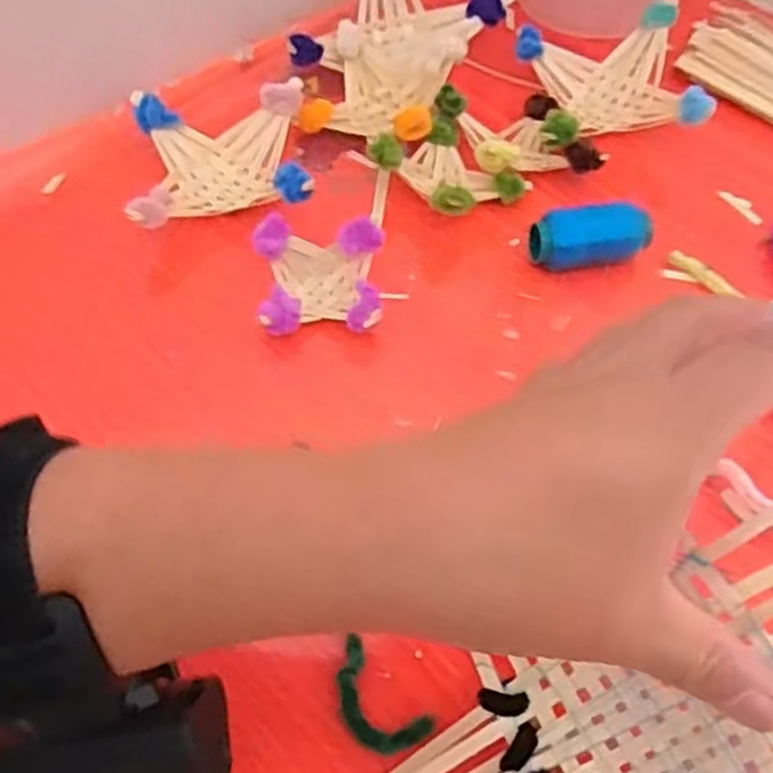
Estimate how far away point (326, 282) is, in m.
0.352
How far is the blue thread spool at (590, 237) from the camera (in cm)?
38.2
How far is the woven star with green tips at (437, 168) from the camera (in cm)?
40.3
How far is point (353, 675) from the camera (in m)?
0.279
